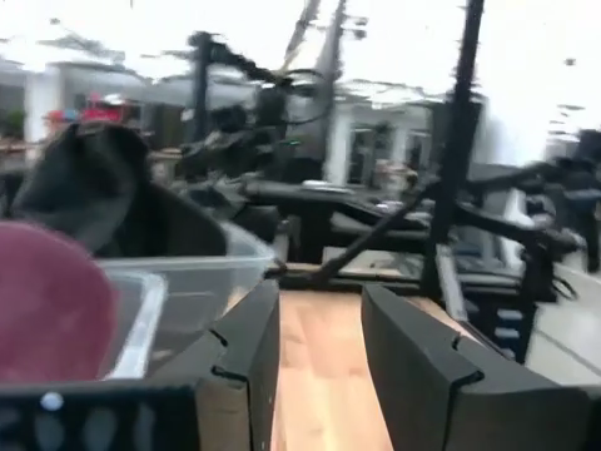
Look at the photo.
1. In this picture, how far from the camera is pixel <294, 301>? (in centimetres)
63.4 cm
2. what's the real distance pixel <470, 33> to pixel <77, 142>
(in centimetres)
56.8 cm
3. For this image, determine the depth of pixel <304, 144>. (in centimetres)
103.4 cm
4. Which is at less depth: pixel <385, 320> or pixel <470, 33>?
pixel <385, 320>
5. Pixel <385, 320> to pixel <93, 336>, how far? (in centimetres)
26.0 cm
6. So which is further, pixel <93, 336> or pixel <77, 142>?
pixel <77, 142>
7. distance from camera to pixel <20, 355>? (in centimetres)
25.2 cm
